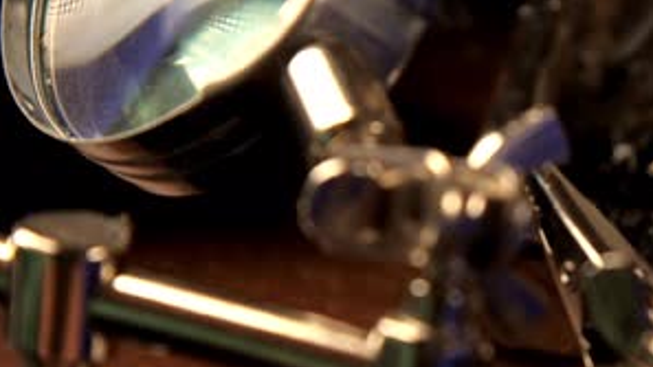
Camera distance of the metal rod at (x=238, y=328)?
a) 64 cm
b) 16 cm
c) 8 cm
d) 32 cm

d) 32 cm

At what distance from the camera does the metal knob at (x=60, y=295) appear?
a) 21 cm
b) 34 cm

b) 34 cm

